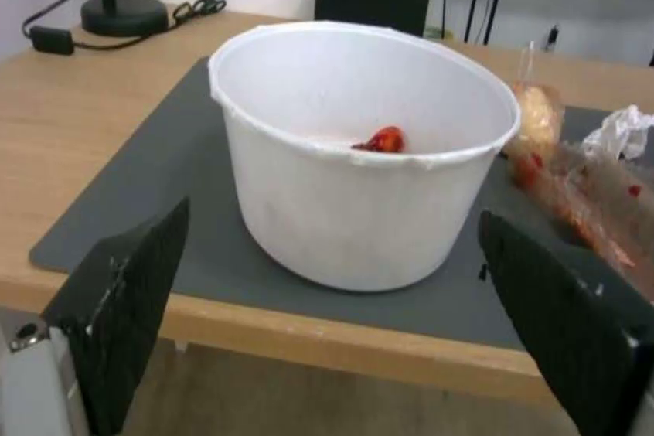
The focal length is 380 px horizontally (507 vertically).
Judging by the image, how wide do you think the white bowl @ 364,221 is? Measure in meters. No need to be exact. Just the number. 0.20
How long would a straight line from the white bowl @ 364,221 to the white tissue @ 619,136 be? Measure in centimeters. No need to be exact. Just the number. 39
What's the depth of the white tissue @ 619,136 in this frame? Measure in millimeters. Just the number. 436
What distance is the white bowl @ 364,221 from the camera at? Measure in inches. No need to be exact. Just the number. 9
